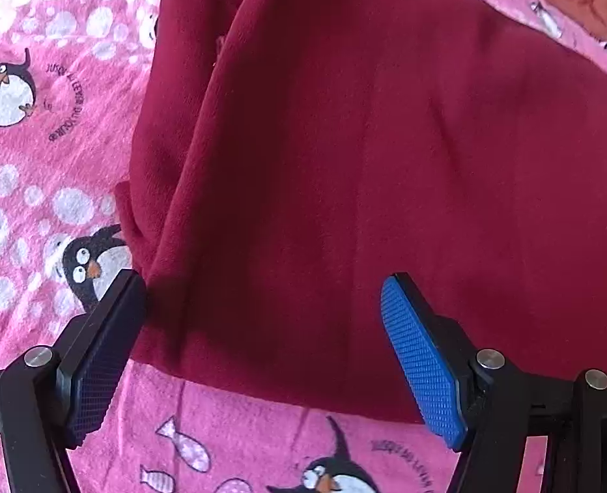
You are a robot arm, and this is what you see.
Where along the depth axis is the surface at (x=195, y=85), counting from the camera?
roughly 15.8 cm
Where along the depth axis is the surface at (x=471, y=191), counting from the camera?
roughly 18.8 cm
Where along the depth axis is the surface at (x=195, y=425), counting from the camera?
roughly 14.5 cm
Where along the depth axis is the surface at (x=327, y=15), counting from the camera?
roughly 17.6 cm
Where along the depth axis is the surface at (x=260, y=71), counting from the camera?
roughly 15.2 cm
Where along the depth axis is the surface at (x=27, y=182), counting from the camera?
roughly 14.7 cm
